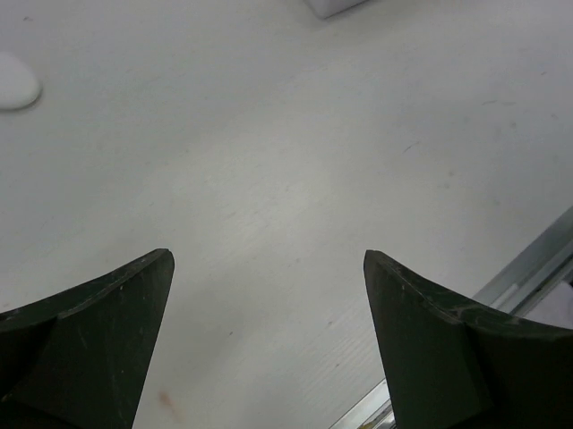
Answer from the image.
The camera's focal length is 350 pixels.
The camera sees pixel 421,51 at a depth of 40.3 cm.
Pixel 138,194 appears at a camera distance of 34.6 cm.
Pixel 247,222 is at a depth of 34.6 cm.
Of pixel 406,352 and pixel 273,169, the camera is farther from pixel 273,169.
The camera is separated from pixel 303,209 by 35.2 cm.
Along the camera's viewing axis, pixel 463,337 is 6.9 cm out.
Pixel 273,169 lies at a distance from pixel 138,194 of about 13.7 cm.
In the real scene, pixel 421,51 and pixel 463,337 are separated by 41.7 cm, point to point.
